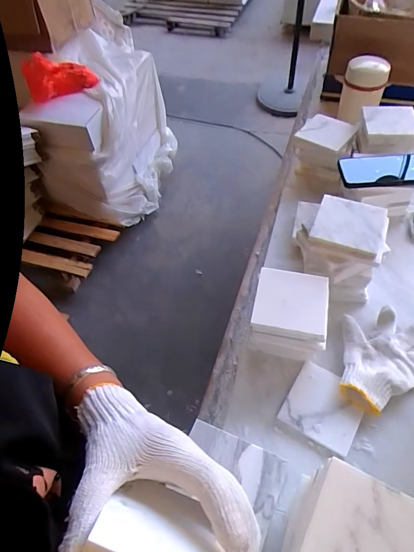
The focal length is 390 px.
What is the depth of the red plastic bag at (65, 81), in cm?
156.1
